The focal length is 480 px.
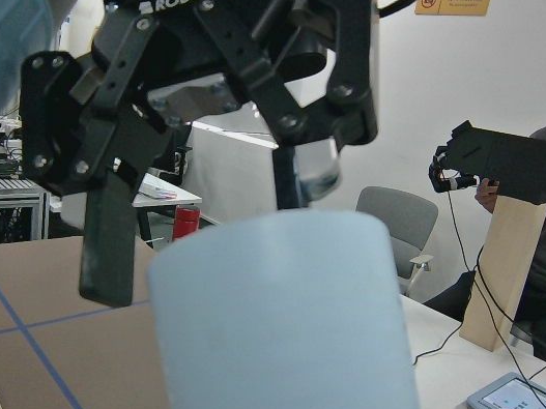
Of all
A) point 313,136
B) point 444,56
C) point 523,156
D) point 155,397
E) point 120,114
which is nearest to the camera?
point 313,136

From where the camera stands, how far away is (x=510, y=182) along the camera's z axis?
1186 mm

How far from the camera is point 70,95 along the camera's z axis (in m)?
0.20

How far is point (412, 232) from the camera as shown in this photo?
252.6 cm

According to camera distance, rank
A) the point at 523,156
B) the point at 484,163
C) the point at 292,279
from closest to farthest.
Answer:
the point at 292,279, the point at 523,156, the point at 484,163

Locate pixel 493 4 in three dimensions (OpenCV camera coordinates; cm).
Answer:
(110.7, -100.4, 243.0)

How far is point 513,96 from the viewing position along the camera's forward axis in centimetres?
239.4

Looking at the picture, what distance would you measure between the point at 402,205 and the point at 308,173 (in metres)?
2.53

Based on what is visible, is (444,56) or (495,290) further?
(444,56)

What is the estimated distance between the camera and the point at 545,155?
111.7cm

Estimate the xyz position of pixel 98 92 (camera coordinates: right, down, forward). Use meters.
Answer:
(-0.065, -0.042, 0.178)

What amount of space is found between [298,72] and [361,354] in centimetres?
13.9

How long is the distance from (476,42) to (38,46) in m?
2.67

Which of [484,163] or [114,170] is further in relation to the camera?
[484,163]

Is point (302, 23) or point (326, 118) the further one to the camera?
point (302, 23)

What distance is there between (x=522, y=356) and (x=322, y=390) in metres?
1.35

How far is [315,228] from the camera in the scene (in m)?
0.11

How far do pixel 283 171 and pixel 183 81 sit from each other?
0.202 ft

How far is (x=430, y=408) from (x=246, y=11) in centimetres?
98.3

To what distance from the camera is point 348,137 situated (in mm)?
163

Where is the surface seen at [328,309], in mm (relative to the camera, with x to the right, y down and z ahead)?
(12, 23, 105)

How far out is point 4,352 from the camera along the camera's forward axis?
0.74 m

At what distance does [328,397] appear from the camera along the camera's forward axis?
10.1 cm
